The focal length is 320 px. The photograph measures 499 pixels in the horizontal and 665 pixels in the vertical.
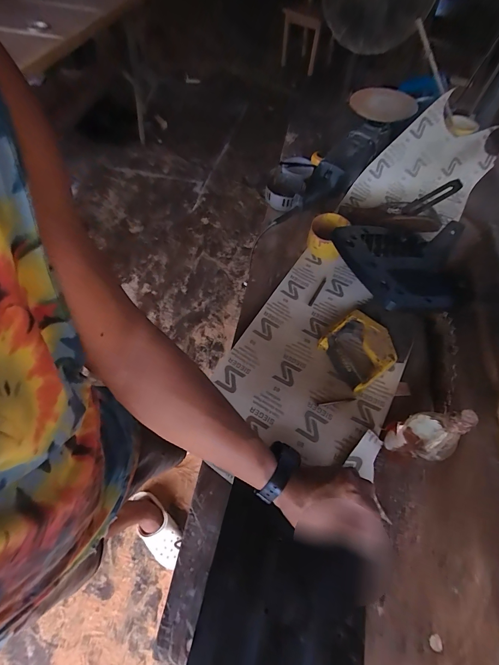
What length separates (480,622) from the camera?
0.422 m

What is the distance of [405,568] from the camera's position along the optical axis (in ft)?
1.467

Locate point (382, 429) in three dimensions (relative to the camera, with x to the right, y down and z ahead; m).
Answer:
(0.230, 0.168, 0.546)

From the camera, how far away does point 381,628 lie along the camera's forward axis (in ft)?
1.373

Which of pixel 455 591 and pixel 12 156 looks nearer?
pixel 12 156

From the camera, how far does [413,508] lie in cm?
49.3

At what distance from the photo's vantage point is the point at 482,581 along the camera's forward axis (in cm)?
44.6

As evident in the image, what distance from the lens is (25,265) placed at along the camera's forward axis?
0.686 feet

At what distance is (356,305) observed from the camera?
0.701 meters

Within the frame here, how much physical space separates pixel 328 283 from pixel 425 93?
3.188 ft

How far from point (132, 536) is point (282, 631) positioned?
1.055 meters

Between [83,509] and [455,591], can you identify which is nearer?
[83,509]

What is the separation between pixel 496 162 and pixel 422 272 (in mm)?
538

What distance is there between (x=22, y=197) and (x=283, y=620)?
1.608 feet

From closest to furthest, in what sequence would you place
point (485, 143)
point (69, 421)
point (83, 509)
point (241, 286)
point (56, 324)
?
point (56, 324) < point (69, 421) < point (83, 509) < point (485, 143) < point (241, 286)

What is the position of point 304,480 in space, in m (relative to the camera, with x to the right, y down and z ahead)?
(0.068, 0.182, 0.390)

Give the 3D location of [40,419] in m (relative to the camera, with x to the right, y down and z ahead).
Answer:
(-0.158, 0.066, 0.238)

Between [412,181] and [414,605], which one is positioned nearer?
[414,605]

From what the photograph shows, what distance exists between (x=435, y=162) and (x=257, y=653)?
116.2cm

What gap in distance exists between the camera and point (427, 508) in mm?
495

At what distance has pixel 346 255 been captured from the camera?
2.083 feet

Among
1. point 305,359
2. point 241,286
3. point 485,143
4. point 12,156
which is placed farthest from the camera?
point 241,286

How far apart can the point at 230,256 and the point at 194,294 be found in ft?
1.507
